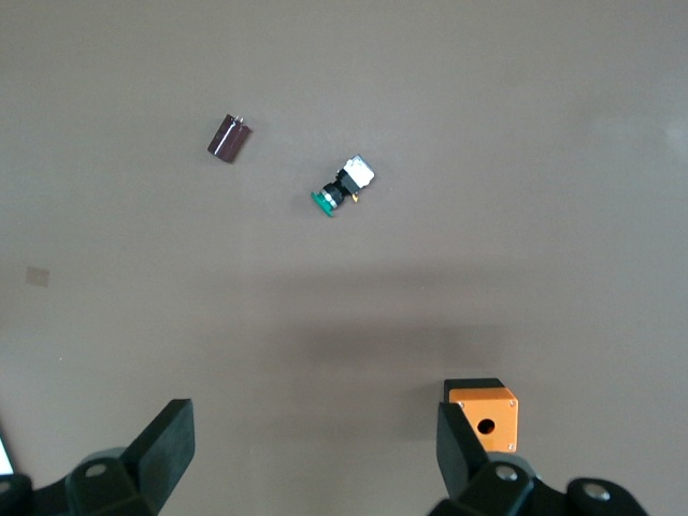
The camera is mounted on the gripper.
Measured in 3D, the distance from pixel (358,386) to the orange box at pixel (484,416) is 16.5 cm.
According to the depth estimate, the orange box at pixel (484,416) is 51.0 cm from the camera.
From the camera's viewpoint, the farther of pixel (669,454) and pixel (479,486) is pixel (669,454).
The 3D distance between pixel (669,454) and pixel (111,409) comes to 78.3 cm.
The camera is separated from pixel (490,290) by 54.8 cm.
